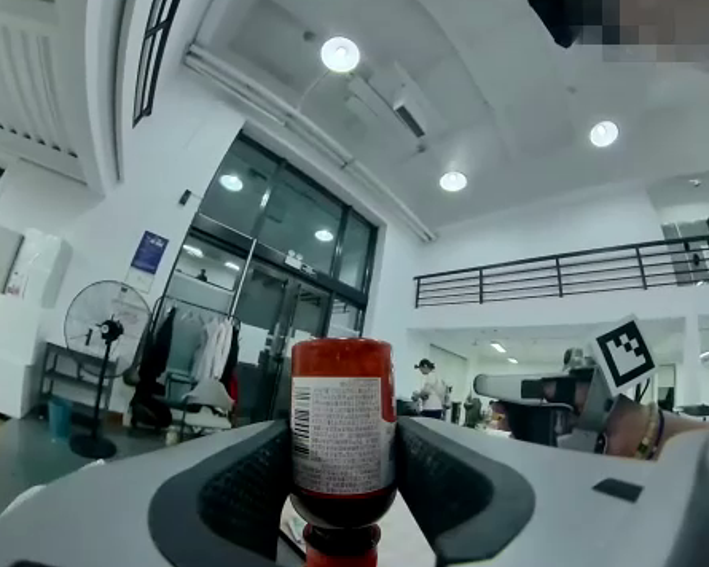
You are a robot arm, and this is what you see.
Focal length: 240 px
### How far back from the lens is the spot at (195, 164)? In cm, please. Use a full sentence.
From where the picture was taken, the spot at (195, 164) is about 277.1 centimeters away.

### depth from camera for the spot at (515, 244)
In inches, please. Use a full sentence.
The range from the camera to the spot at (515, 244) is 194.3 inches.

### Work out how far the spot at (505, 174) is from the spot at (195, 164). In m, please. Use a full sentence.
The straight-line distance between the spot at (505, 174) and the spot at (195, 164) is 6.132 meters.

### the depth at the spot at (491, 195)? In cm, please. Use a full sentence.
From the lens, the spot at (491, 195) is about 553.4 centimeters away.

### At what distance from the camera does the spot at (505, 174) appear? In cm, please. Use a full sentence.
The spot at (505, 174) has a depth from the camera of 494.9 centimeters.

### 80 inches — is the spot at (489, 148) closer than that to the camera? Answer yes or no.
no

